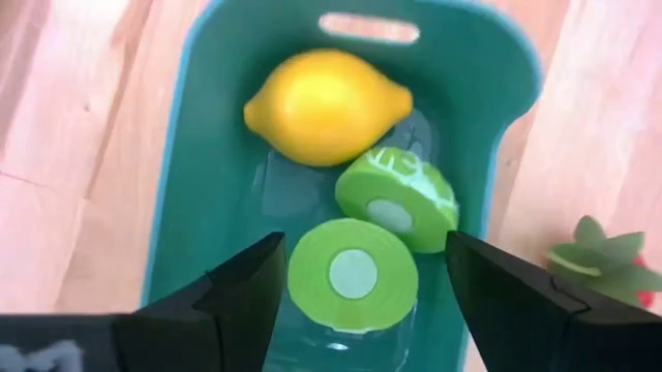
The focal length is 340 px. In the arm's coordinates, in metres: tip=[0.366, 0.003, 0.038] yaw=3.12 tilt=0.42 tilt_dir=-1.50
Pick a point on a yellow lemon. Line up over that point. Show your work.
Yellow lemon: at (326, 93)
Spot straight below the gripper: (363, 240)
Gap right in the image ~ -0.013 m
Gap up in the image ~ 0.051 m
Image right, in the arm's axes = (cos(yaw), sin(yaw)) = (cos(3.12), sin(3.12)) = (-1.000, 0.022)
Image up, in the arm's axes = (-sin(yaw), cos(yaw)) = (-0.022, -1.000)
Move = gap right * image right + gap up * image up = -0.013 * (-1.000, 0.022) + 0.051 * (-0.022, -1.000) = (0.012, -0.051) m
Goal = tip + move = (0.366, 0.003) + (0.012, -0.051) = (0.378, -0.048) m
Length of the move = sqrt(0.012**2 + (-0.051)**2) = 0.052 m
Already lined up (within 0.02 m)? 0.052 >= 0.02, so no
